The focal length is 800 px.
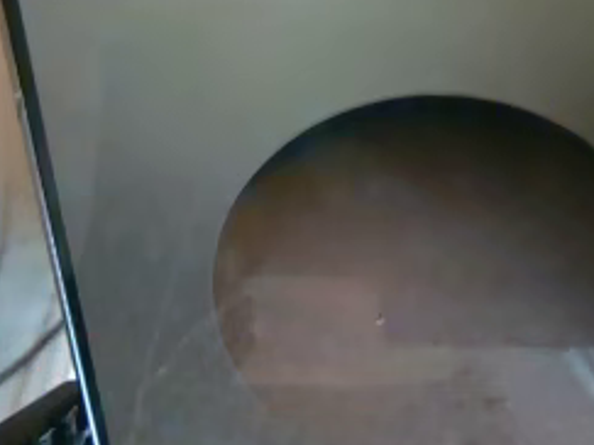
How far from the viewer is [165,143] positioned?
81 millimetres

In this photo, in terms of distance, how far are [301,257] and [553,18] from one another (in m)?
0.036

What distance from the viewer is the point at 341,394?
3.65 inches

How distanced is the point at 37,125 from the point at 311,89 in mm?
27

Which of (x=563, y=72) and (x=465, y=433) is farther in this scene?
(x=465, y=433)

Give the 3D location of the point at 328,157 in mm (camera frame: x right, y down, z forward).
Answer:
(3, -7, 80)

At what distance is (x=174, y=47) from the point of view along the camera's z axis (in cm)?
7.6

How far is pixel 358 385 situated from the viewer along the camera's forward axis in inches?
3.61

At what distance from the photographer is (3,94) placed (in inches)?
14.19

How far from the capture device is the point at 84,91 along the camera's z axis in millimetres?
79

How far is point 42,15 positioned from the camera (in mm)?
76

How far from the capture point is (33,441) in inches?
3.46

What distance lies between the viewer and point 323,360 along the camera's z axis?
9.1cm

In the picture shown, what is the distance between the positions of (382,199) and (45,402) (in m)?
0.043

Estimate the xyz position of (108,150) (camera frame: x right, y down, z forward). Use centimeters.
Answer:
(-1.8, -0.7, 8.2)

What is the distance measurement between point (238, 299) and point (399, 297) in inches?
0.68

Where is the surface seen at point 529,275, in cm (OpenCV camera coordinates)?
(2.5, 0.6, 8.2)

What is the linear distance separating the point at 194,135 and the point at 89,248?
1.7 centimetres
